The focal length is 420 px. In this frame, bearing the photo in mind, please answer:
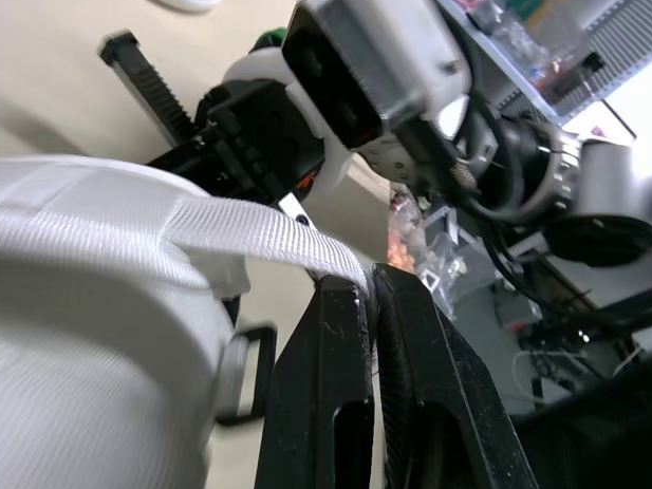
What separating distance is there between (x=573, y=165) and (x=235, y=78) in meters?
0.197

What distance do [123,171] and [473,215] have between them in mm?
113

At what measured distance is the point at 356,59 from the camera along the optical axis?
10.8 cm

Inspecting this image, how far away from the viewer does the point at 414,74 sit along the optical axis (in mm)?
109

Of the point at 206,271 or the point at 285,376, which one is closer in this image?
the point at 285,376

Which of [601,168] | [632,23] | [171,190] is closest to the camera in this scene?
[171,190]

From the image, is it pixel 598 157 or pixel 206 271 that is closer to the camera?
pixel 206 271

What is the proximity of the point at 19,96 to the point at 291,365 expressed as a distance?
18.7 centimetres

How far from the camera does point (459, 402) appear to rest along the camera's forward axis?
0.193 feet

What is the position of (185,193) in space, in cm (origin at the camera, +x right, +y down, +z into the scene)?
(-3.2, -1.1, 9.5)

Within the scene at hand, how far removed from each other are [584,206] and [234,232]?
0.227 metres

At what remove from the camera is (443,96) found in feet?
0.367

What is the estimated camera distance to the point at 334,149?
16.6 centimetres

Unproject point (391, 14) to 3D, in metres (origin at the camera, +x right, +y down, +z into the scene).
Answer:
(0.017, -0.059, 0.106)

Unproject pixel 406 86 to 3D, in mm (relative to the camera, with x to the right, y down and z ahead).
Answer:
(21, -42, 110)

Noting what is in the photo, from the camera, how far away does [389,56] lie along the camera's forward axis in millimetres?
108

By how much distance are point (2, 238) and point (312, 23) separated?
0.280 ft

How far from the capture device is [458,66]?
4.46 inches

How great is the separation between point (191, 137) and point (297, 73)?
0.149 ft

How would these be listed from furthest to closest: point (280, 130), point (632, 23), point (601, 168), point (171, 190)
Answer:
1. point (632, 23)
2. point (601, 168)
3. point (280, 130)
4. point (171, 190)

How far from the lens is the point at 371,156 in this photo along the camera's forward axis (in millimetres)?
233

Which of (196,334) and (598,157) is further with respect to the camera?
(598,157)

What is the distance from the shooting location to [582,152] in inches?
9.88
